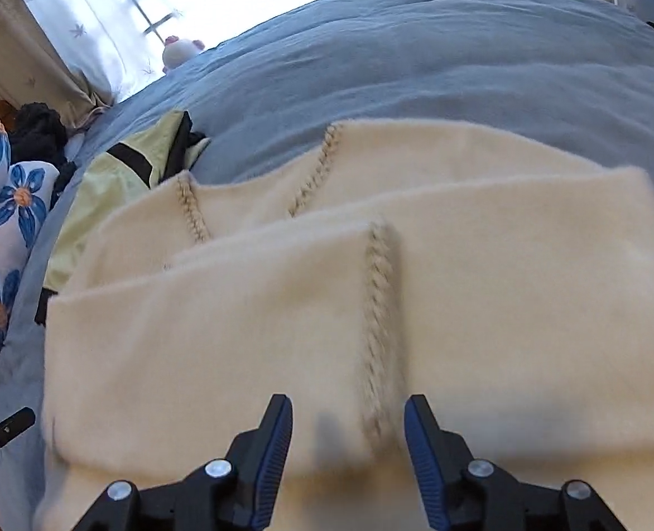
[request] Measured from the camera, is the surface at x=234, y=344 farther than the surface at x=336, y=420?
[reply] Yes
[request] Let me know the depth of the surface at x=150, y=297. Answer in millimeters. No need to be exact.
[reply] 217
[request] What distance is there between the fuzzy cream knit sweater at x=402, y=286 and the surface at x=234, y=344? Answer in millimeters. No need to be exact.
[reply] 97
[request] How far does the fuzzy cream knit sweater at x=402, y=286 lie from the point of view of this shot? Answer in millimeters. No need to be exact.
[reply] 187
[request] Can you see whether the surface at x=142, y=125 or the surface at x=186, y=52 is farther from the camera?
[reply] surface at x=186, y=52
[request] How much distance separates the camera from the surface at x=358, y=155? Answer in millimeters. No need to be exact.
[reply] 267
